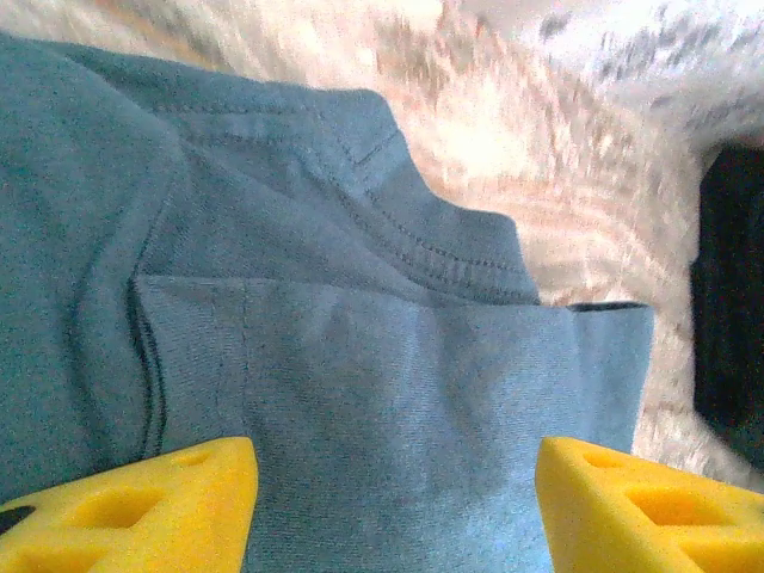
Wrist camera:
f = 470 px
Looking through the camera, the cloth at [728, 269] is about 30.0 centimetres away.
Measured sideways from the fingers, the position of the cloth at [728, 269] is 21.7 centimetres to the right.
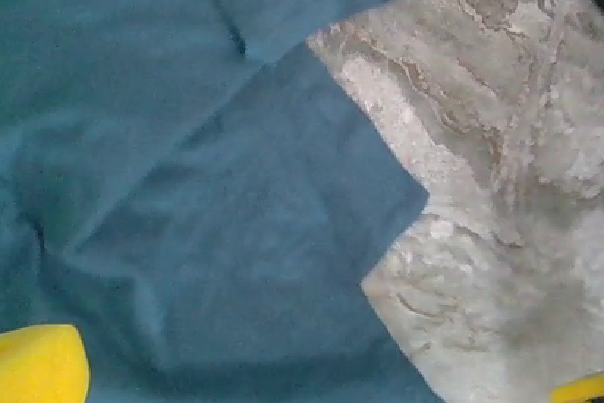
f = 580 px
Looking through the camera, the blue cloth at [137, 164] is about 30.8 centimetres away.
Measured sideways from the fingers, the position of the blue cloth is 12.3 centimetres to the left.
